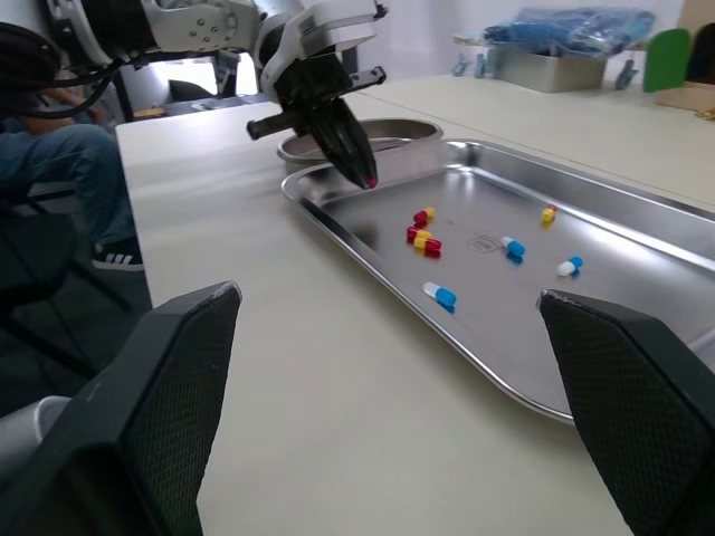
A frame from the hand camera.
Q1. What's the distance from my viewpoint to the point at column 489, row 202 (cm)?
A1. About 35 centimetres

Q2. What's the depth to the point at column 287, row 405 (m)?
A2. About 0.19 metres

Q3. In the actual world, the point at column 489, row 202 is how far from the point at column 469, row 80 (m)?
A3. About 0.54 metres

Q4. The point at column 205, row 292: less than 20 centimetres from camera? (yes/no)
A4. Yes

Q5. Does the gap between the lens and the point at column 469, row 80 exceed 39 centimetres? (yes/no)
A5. Yes

